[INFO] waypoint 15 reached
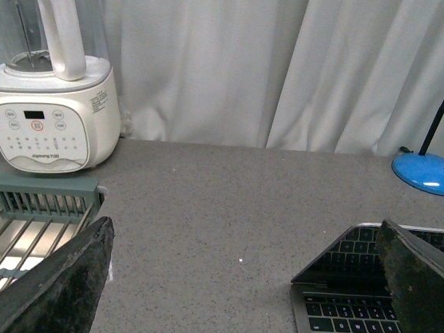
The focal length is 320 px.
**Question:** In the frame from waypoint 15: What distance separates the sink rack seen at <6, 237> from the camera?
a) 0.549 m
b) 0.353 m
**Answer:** a

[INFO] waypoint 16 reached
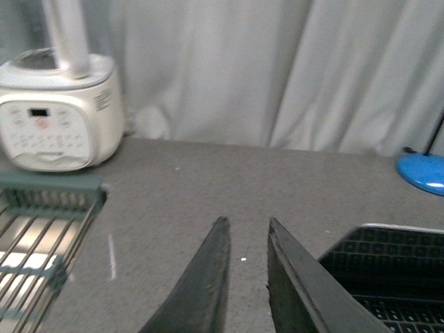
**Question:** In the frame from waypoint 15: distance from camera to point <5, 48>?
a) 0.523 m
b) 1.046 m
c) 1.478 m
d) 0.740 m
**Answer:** a

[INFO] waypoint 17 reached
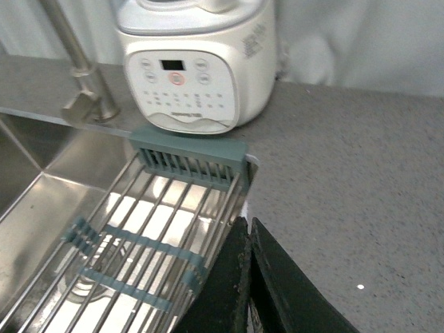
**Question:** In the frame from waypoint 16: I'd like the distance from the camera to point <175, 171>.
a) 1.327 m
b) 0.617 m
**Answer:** b

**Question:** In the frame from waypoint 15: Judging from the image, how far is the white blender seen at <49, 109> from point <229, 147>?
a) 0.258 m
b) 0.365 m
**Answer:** b

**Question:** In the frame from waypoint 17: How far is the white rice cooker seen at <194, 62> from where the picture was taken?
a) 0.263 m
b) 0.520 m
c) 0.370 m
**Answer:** c

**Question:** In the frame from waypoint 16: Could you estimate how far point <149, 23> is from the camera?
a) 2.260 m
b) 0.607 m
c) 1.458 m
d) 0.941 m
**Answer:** b

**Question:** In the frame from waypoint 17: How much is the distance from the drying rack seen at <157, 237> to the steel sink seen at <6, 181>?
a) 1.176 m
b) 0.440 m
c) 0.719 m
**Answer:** b

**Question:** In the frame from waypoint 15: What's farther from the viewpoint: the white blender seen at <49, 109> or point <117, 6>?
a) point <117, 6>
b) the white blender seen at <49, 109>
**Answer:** a

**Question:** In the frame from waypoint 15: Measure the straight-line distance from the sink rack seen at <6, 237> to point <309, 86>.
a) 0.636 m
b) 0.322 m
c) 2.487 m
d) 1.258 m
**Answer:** a

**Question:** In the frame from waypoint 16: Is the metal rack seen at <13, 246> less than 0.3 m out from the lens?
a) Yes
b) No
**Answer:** b

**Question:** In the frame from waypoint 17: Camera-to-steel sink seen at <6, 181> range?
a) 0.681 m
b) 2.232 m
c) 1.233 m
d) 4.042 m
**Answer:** a

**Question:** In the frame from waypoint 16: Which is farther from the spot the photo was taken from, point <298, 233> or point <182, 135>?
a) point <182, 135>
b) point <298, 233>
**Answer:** a

